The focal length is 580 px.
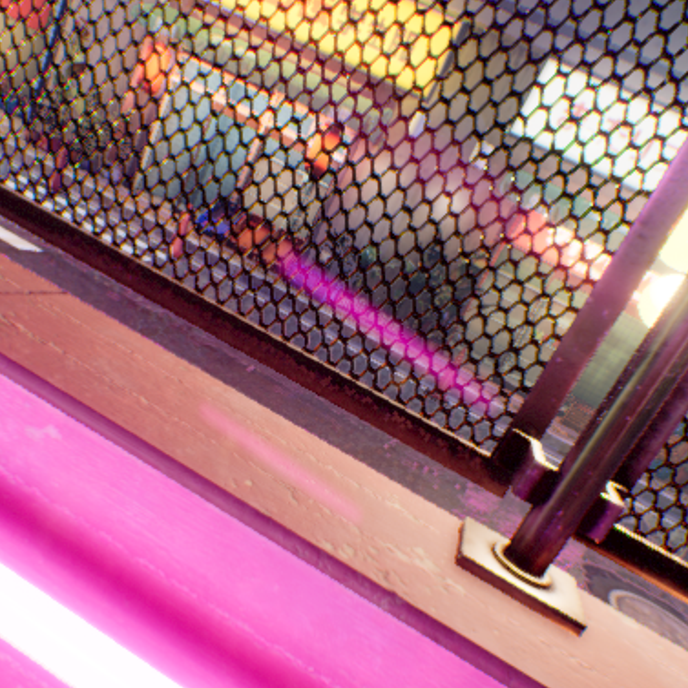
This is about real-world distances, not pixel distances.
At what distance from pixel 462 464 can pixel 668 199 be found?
0.68 metres

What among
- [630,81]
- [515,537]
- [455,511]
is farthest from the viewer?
[630,81]

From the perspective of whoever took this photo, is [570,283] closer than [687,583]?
No

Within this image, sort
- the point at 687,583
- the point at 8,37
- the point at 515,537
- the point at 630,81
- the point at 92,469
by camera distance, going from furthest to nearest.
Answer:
the point at 8,37, the point at 630,81, the point at 687,583, the point at 515,537, the point at 92,469

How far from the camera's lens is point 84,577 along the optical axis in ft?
3.38

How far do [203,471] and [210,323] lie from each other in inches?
22.0

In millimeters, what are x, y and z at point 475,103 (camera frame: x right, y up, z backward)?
(2349, 4261, -11176)

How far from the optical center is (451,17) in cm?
1103

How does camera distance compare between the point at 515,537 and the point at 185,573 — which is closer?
the point at 185,573

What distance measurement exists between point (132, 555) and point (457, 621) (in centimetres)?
58

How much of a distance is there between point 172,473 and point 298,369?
0.51 m

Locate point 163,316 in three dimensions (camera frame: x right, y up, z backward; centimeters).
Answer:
(-191, 26, -617)

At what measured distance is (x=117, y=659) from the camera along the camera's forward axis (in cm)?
80

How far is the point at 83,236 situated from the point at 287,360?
640mm

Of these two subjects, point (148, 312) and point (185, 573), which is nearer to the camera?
point (185, 573)

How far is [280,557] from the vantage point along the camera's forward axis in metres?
0.93

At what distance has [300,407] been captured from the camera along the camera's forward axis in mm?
5469

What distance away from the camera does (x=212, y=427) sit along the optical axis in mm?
1178

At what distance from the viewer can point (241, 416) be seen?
4.28ft

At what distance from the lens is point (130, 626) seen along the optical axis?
39.9 inches

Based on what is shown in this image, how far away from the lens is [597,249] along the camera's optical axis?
10.8 m

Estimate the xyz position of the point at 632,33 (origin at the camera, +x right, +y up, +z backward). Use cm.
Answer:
(56, 60, -124)

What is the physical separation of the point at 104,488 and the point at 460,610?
66 centimetres
